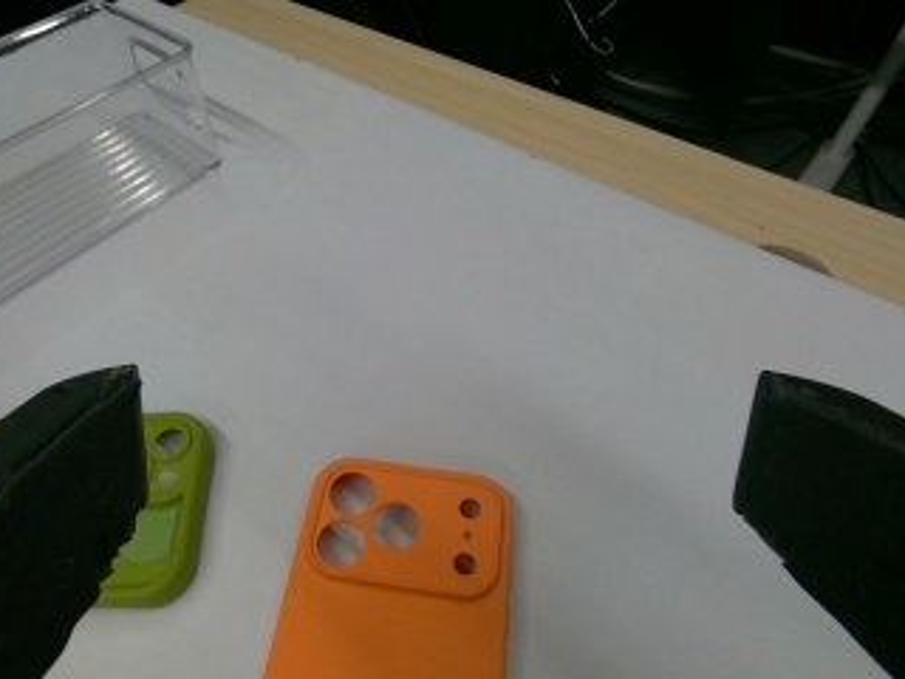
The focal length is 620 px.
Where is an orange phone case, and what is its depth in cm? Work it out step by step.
Position in the image: (394, 612)
Opposite edges: (292, 568), (510, 568)
Size in the image = 510 − 292 = 218 px
True size ≈ 7.5 cm
Depth = focal length × true size / size in the image = 620 × 7.5 / 218 = 21.3 cm
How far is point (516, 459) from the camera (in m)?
0.246
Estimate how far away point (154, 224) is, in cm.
35.0
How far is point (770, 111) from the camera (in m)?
1.486
